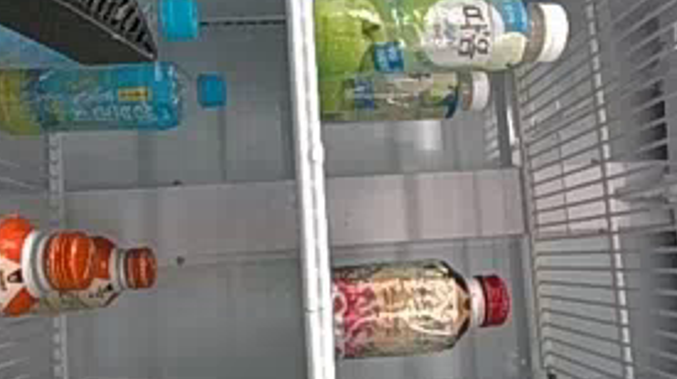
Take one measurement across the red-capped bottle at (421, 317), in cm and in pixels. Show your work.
Real span ≈ 6.2 cm
Endpoints: (418, 261), (424, 352)
Span in pixels = √((424 - 418)² + (352 - 261)²) = 91 px
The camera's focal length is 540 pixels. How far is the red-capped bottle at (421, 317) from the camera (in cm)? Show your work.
Depth = focal length · real span / span in pixels = 540 · 6.2 / 91 = 36.8 cm
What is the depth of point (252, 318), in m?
0.65
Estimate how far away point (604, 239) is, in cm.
66.5
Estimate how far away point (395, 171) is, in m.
0.68
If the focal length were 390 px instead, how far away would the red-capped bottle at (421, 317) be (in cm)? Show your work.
Depth = focal length · real span / span in pixels = 390 · 6.2 / 91 = 26.6 cm
